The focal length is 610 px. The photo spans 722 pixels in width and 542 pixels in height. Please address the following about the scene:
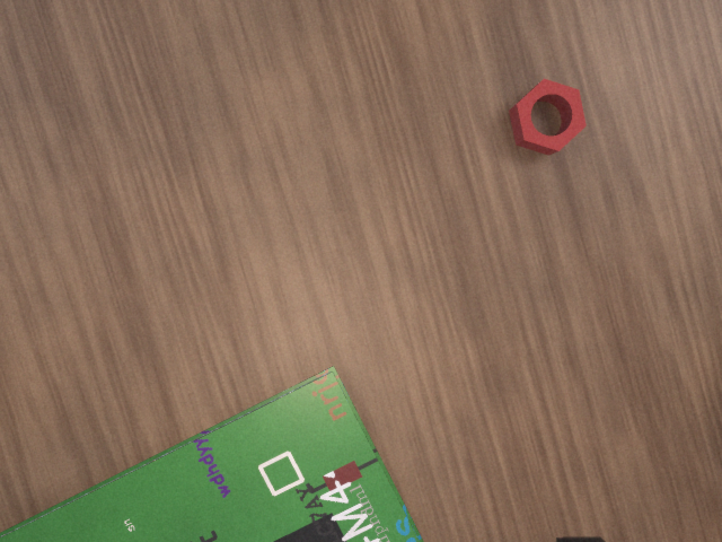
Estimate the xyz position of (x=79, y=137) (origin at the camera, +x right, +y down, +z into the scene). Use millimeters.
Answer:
(-120, -57, 259)

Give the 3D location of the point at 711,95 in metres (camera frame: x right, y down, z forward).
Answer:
(0.149, -0.075, 0.259)

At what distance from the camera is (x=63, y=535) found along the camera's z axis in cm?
25.7

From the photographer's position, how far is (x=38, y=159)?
25.9 cm

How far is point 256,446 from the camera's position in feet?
0.836

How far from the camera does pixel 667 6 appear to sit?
25.6 centimetres

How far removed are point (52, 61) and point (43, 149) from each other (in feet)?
0.122

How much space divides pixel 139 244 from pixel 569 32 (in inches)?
8.02

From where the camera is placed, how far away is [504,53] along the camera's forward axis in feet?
0.844

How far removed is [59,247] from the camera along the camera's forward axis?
10.30 inches

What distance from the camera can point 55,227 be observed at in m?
0.261

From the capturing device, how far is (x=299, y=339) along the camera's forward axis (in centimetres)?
26.4

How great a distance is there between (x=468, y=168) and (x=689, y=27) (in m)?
0.110

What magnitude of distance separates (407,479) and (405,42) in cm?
18.8

